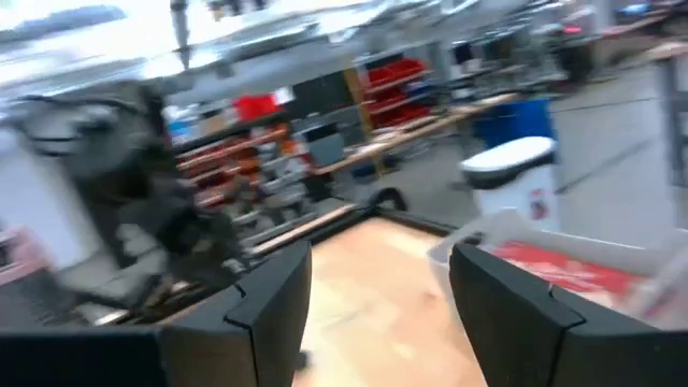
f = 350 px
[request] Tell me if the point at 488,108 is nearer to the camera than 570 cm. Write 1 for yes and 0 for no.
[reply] 1
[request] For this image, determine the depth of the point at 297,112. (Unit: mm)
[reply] Looks like 4042 mm.
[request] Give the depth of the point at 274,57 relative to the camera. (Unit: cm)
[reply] 400.5 cm.
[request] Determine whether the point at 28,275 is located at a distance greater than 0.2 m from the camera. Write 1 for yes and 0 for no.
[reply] 1
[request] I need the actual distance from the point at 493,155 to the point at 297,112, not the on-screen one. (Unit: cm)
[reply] roughly 272.2 cm
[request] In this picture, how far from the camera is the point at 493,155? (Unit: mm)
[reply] 1787 mm, roughly.
